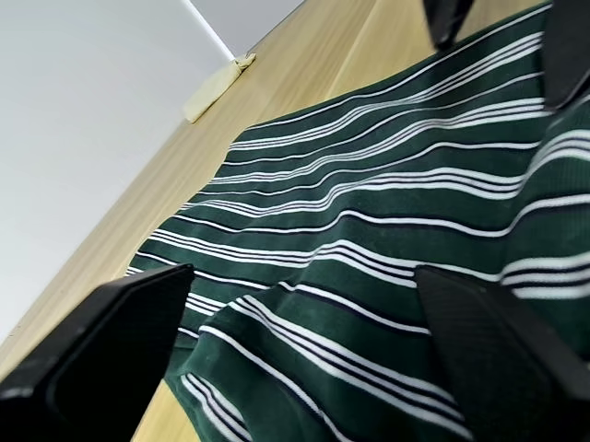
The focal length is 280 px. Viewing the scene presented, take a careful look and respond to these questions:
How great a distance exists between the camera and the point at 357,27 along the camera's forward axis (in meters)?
0.321

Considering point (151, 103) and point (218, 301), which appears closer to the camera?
point (218, 301)

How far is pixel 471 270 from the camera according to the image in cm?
10.3

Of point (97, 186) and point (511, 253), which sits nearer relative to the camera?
point (511, 253)

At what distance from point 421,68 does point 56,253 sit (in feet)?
2.285

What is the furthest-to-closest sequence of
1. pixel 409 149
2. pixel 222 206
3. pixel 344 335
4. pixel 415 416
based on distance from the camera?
pixel 222 206, pixel 409 149, pixel 344 335, pixel 415 416

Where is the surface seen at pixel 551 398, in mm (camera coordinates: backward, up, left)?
(-47, -28, -43)

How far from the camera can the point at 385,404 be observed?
9.3 centimetres

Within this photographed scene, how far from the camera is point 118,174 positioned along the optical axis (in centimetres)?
63.4

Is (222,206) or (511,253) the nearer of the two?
(511,253)

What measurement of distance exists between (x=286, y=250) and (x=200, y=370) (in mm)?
78

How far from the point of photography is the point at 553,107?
0.109 meters

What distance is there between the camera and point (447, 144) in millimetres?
138

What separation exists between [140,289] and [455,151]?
0.460ft

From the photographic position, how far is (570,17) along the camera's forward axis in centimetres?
9.6

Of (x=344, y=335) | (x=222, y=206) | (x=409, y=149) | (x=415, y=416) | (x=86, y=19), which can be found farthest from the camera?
(x=86, y=19)

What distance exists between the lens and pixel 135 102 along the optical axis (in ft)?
2.151

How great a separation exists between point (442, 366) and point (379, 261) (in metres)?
0.048

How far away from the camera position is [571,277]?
7.5 centimetres

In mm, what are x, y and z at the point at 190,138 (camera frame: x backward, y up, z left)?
(-552, 198, 218)

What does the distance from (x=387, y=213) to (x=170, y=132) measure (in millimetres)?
733

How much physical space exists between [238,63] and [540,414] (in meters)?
0.766

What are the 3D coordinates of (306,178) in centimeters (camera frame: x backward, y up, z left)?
(-20.5, 4.5, -0.4)
